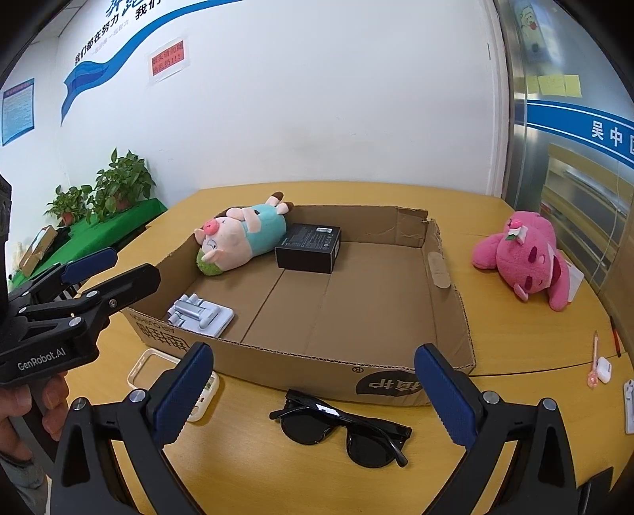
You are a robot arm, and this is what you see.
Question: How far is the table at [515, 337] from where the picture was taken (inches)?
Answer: 10.2 inches

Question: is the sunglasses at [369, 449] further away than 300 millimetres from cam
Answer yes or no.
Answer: No

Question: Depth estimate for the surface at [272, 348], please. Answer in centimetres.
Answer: 29.7 centimetres

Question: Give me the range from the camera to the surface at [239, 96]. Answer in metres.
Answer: 0.751 metres

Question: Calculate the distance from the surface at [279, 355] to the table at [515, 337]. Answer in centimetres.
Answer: 33.6 centimetres

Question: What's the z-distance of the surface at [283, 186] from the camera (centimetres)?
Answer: 89.8 centimetres

